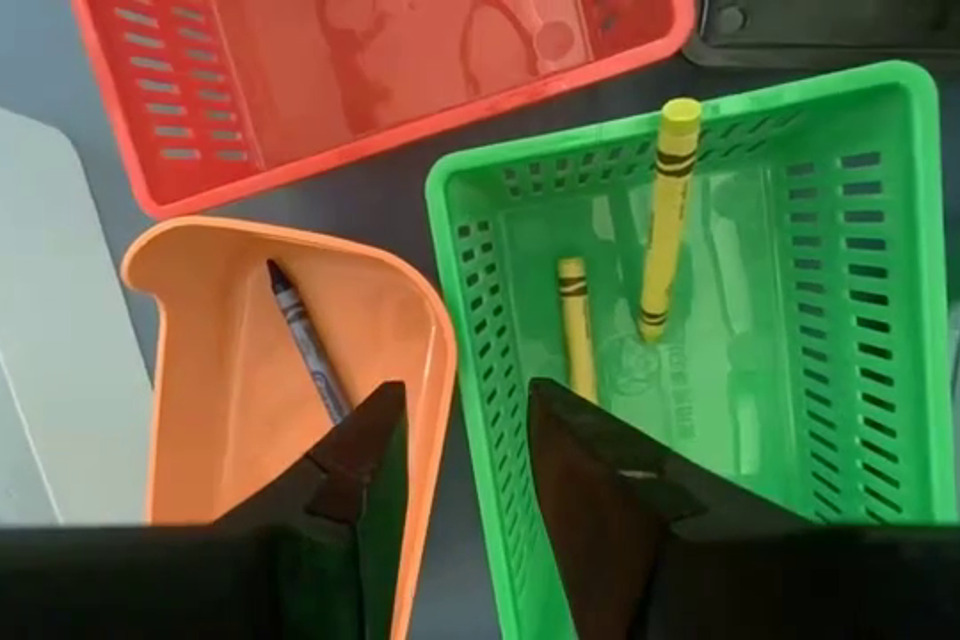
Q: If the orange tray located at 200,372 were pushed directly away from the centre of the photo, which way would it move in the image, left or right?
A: left
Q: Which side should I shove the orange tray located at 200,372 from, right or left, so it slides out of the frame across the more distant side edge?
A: left
